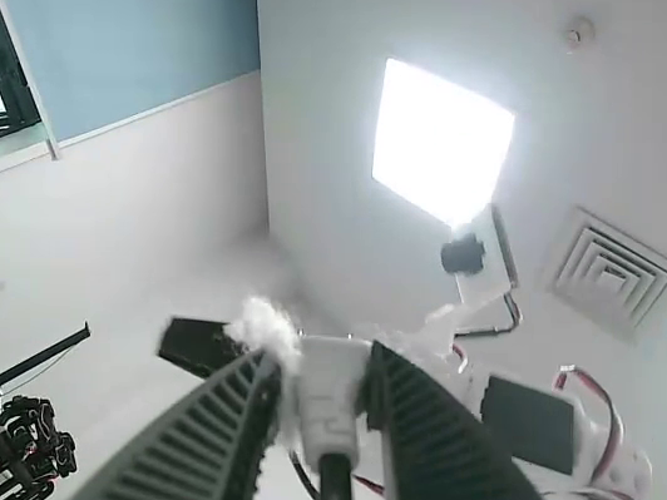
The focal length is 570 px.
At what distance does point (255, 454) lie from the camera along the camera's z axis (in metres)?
0.10

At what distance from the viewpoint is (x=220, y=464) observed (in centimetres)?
9.1

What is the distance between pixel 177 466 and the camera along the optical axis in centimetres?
9.0

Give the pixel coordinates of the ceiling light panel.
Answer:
[443, 142]

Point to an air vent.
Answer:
(613,271)

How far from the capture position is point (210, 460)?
0.300ft

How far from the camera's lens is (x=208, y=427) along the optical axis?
0.10 m

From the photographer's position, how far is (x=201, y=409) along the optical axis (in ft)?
0.33

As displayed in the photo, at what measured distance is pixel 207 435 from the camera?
96 millimetres

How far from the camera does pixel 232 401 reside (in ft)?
0.34
